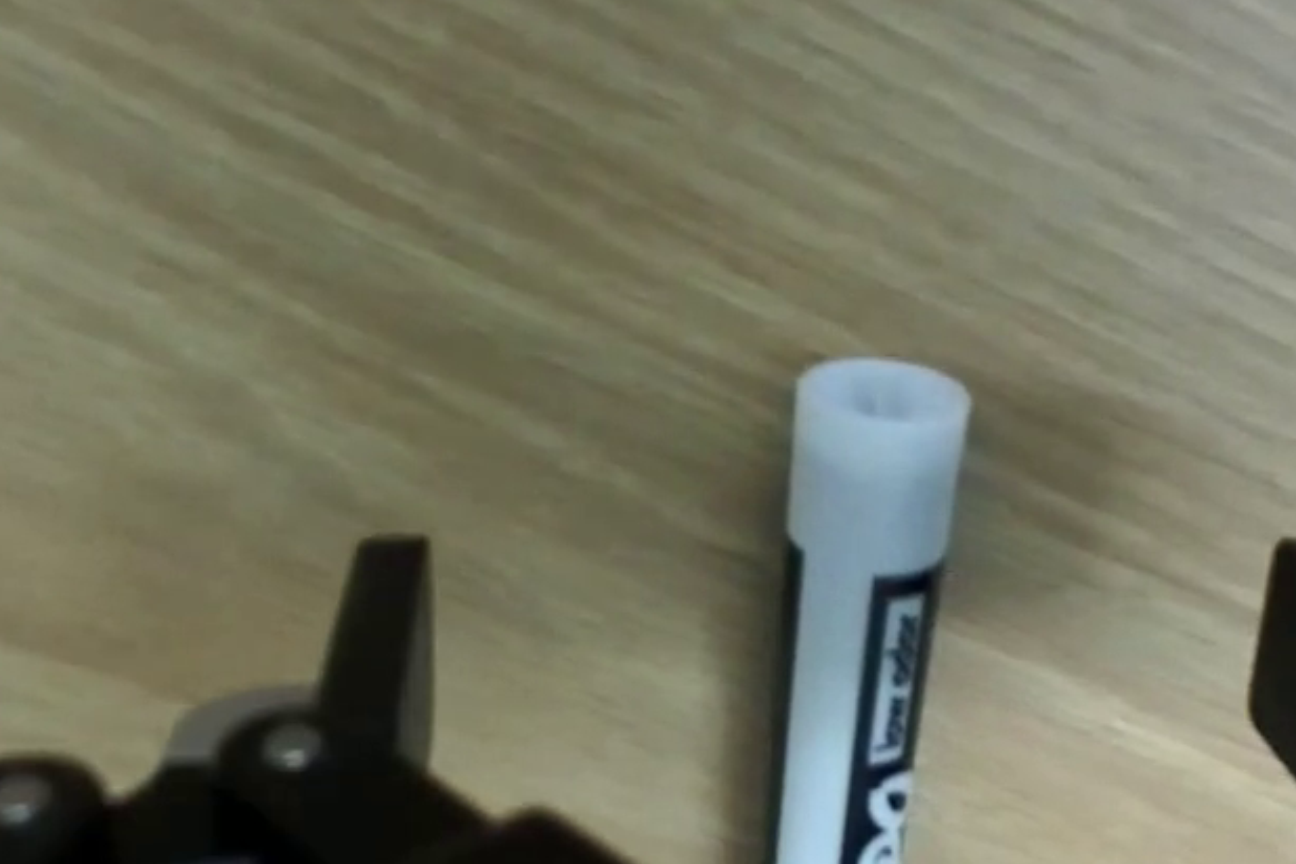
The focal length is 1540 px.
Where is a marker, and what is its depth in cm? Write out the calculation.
Pixel: (879, 412)
Opposite edges: (785, 652), (927, 662)
Size in the image = √((927 - 785)² + (662 - 652)²) = 142 px
Physical size ≈ 1.5 cm
Depth = focal length × physical size / size in the image = 1540 × 1.5 / 142 = 16.3 cm
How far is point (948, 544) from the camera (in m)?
0.18
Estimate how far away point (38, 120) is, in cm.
16.0
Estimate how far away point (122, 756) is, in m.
0.19
